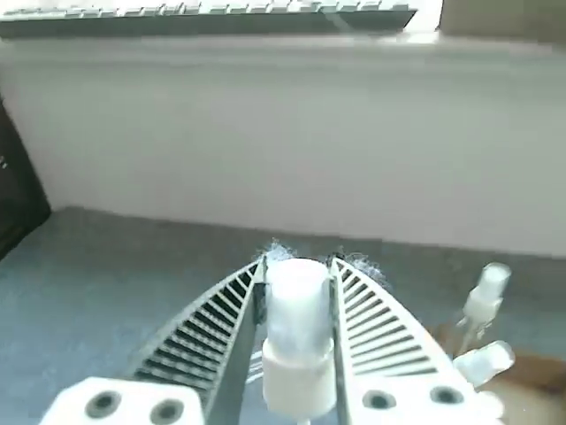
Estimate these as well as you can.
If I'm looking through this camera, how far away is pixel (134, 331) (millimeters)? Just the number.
470
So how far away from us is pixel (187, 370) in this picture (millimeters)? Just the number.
87
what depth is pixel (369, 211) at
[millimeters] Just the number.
529
